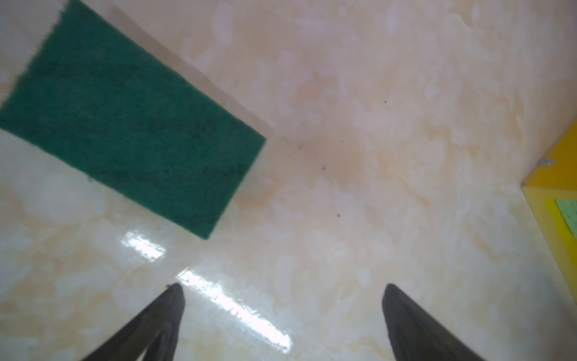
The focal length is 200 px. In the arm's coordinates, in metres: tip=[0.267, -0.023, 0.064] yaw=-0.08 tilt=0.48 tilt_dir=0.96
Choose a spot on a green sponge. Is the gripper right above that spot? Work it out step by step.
Green sponge: pixel (131, 125)
Spot straight below the gripper: (259, 249)
Error right in the image ≈ -0.072 m
Error up in the image ≈ 0.079 m
Image right, in the arm's axes = (cos(yaw), sin(yaw)) = (cos(-0.08), sin(-0.08)) = (0.997, -0.080)
Image up, in the arm's axes = (-sin(yaw), cos(yaw)) = (0.080, 0.997)
Move = error right · image right + error up · image up = -0.072 · (0.997, -0.080) + 0.079 · (0.080, 0.997) = (-0.065, 0.085) m
Goal = tip + move = (0.267, -0.023) + (-0.065, 0.085) = (0.202, 0.062) m
Distance to move = √((-0.065)² + 0.085²) = 0.107 m
Lined up (within 0.02 m)? 0.107 ≥ 0.02, so no
